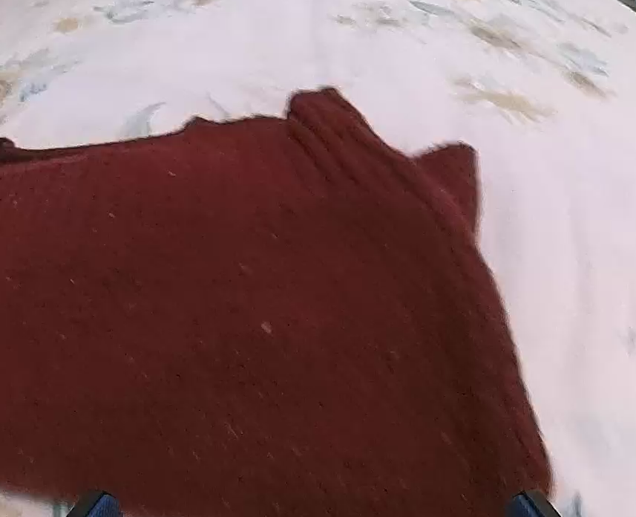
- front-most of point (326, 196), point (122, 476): Point (122, 476)
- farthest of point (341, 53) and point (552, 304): Point (341, 53)
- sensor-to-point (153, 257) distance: 0.213 m
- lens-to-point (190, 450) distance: 0.156 m
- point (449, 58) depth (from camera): 0.383 m
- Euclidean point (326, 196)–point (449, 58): 0.253 m
